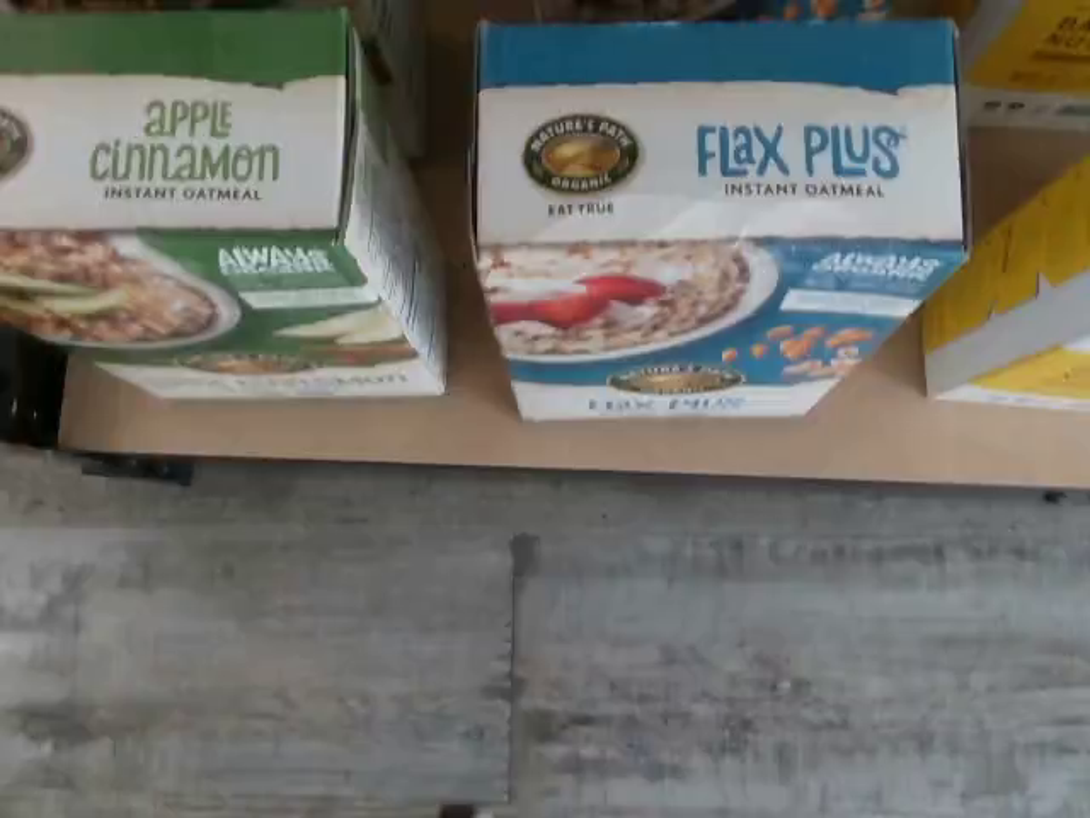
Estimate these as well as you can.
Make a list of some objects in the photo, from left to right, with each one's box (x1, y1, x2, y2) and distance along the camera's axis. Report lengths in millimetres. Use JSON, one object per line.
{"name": "green oatmeal box", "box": [0, 9, 445, 399], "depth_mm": 264}
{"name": "blue oatmeal box", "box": [475, 22, 967, 419], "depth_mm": 258}
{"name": "yellow box", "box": [923, 158, 1090, 411], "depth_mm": 369}
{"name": "yellow box", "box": [962, 0, 1090, 130], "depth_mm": 412}

